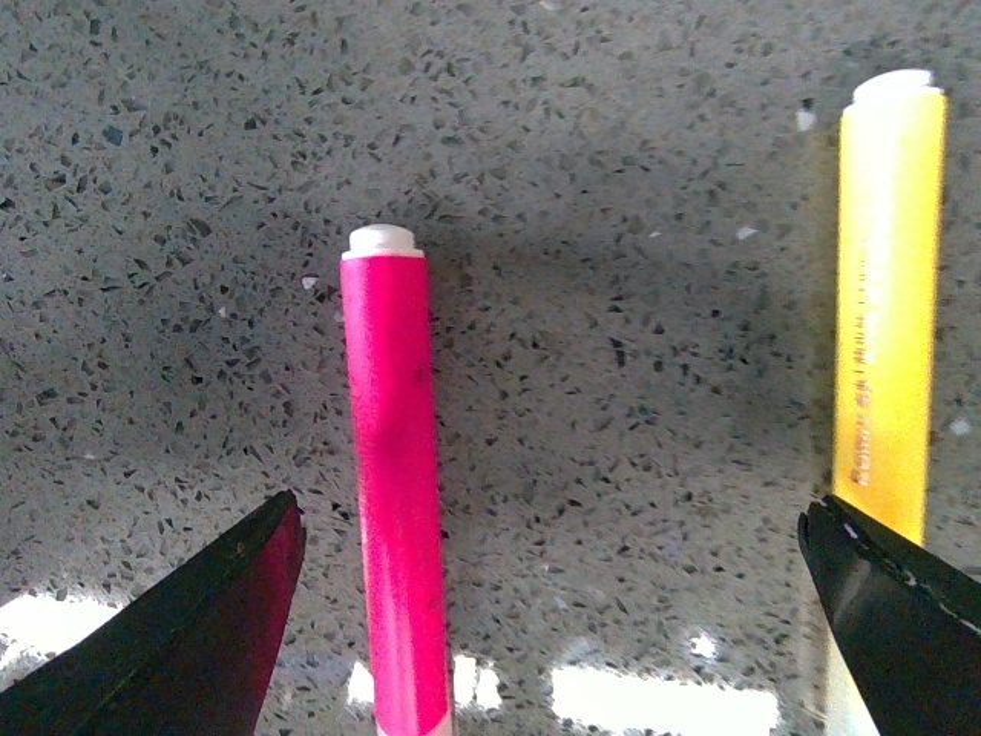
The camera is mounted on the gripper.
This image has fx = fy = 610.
* **fingertip line-up move for the pink pen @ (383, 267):** 0.027 metres left / 0.032 metres up
* **gripper advance to level with the pink pen:** 0.027 metres
